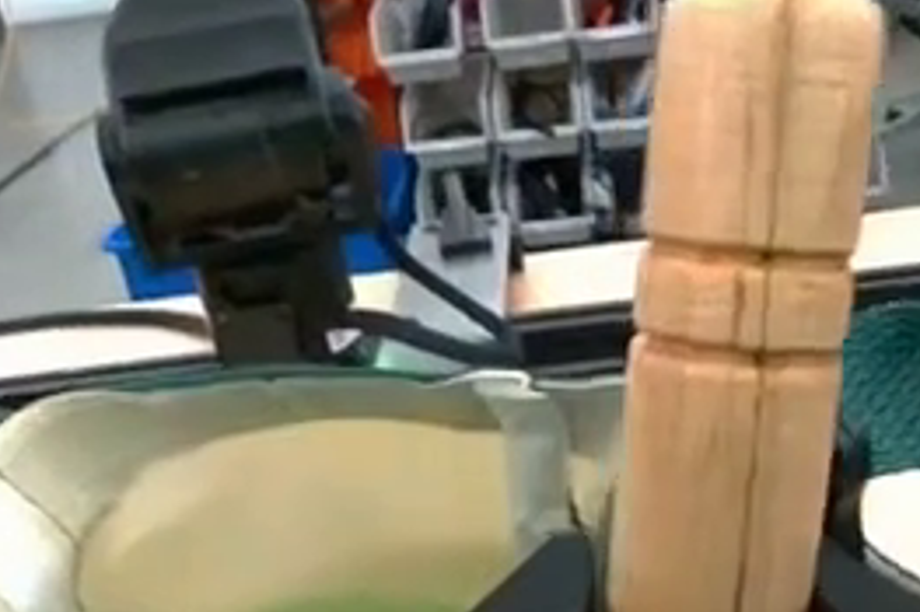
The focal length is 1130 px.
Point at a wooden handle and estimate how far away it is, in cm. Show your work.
Position in the image: (767, 50)
Endpoints: (621, 483), (819, 504)
Apparent size = √((819 - 621)² + (504 - 483)²) = 199 px
Physical size ≈ 1.5 cm
Depth = focal length · physical size / apparent size = 1130 · 1.5 / 199 = 8.5 cm
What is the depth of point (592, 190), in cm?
204.3
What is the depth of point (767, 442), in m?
0.084
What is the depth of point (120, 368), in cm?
48.5
